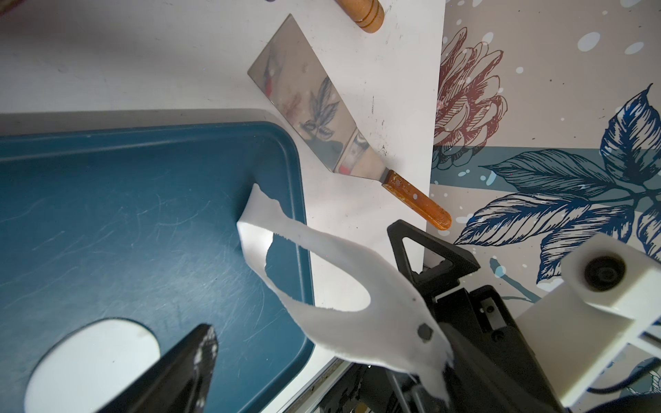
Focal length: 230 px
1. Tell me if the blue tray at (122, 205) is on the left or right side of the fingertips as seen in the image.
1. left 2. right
1
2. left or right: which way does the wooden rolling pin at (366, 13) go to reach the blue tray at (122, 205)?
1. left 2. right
1
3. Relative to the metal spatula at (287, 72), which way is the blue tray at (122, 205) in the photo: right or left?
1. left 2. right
1
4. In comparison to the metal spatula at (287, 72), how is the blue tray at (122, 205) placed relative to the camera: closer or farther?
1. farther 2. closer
2
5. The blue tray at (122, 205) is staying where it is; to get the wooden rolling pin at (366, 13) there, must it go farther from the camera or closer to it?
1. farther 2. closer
2
